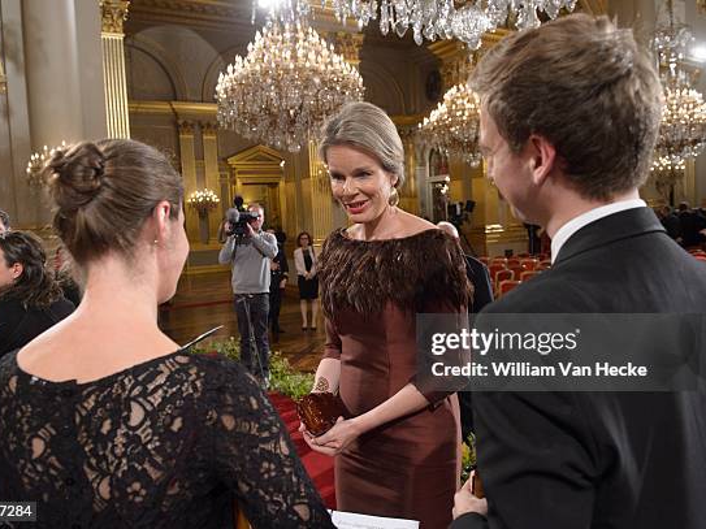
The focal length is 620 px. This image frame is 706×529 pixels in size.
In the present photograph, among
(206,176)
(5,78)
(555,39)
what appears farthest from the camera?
(206,176)

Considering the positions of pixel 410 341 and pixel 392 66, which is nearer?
pixel 410 341

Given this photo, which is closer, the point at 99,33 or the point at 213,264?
the point at 99,33

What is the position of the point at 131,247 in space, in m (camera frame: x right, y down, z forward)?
(-0.37, -0.03, 1.02)

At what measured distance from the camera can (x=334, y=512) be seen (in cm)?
152

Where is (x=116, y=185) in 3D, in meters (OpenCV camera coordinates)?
(-0.38, -0.13, 1.00)

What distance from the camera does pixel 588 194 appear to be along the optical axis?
0.85 m

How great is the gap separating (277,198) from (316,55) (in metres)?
10.7

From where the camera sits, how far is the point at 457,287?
1812mm

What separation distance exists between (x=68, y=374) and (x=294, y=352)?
718cm

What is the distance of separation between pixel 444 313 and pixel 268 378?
4464 millimetres

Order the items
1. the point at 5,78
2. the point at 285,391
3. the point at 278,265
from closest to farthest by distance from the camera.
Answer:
the point at 285,391, the point at 5,78, the point at 278,265

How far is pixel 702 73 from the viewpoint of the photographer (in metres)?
16.7

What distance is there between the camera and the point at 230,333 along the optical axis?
933cm

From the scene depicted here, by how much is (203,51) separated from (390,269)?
15385 mm

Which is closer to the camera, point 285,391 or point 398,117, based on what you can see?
point 285,391

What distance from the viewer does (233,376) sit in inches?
37.0

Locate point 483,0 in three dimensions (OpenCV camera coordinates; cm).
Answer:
(188, -381, 900)

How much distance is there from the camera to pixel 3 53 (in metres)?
7.76

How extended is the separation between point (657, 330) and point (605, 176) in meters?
0.21

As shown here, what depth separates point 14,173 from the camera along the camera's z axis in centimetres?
782

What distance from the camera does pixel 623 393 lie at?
79 cm

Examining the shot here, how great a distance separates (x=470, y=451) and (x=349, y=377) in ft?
5.74
